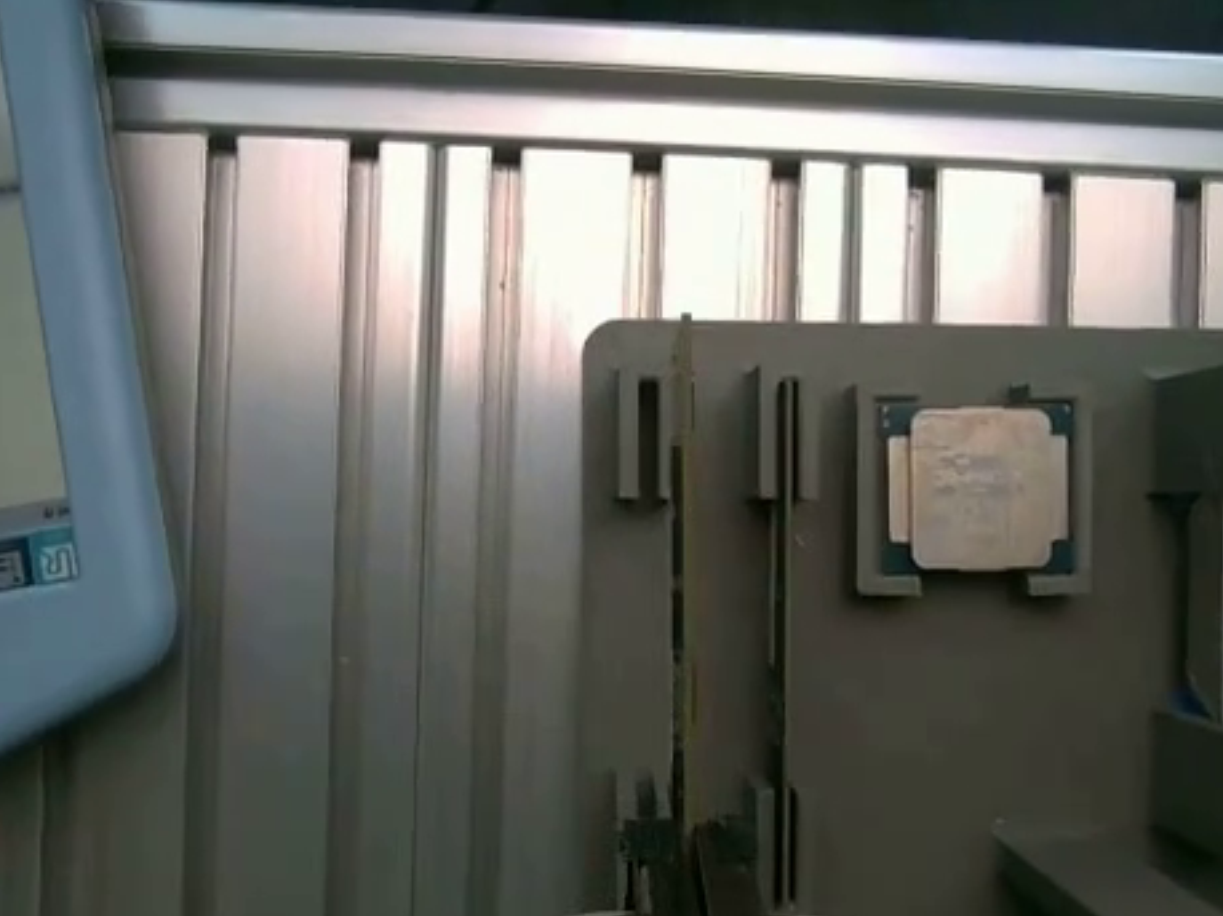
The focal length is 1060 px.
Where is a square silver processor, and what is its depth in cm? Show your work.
Location: (981, 474)
Edge pixels: (890, 488), (1066, 488)
Size in the image = 1066 - 890 = 176 px
True size ≈ 4.8 cm
Distance = focal length × true size / size in the image = 1060 × 4.8 / 176 = 28.9 cm
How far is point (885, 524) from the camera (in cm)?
28.2
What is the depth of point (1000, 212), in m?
0.30
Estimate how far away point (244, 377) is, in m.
0.29
